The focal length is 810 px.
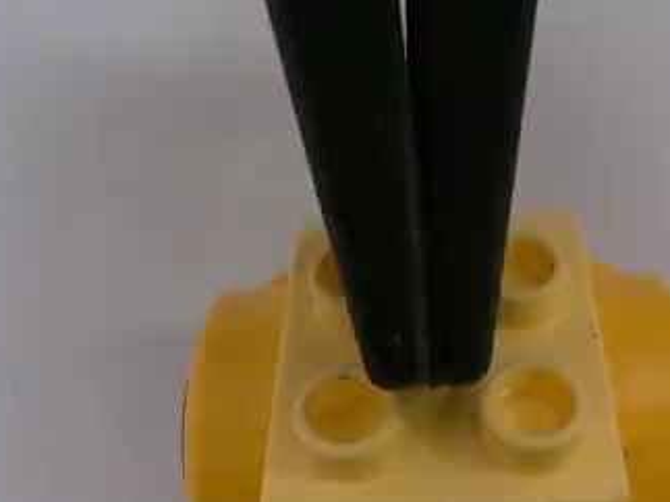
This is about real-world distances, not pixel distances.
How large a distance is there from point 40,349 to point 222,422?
6.2 cm

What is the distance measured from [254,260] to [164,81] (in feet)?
0.19

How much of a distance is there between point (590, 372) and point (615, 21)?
13.2cm

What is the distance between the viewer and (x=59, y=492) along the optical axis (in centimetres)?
11.7

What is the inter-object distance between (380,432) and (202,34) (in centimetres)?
14.2

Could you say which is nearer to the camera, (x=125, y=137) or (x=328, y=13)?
(x=328, y=13)

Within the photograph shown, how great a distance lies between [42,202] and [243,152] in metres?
0.04

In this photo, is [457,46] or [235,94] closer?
[457,46]

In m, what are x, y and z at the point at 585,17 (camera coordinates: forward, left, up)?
(0.180, -0.057, 0.053)

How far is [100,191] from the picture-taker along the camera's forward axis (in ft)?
0.52

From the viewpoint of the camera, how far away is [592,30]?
177 mm

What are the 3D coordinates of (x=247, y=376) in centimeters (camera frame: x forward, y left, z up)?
(8.5, 0.9, -1.3)

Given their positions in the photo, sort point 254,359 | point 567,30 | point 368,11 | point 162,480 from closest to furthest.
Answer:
point 368,11, point 254,359, point 162,480, point 567,30

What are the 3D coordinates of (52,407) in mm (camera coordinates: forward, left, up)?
(127, 42, -24)

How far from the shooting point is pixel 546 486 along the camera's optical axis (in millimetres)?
63

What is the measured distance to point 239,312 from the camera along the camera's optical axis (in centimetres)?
9.2

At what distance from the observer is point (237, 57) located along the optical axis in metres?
0.18

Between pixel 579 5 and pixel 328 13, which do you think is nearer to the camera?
pixel 328 13

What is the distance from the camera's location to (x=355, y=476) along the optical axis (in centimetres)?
6.6

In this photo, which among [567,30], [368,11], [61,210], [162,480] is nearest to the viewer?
[368,11]

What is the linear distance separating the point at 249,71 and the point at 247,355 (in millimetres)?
104

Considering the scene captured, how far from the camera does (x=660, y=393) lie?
77mm

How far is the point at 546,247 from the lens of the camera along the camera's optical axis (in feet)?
0.26
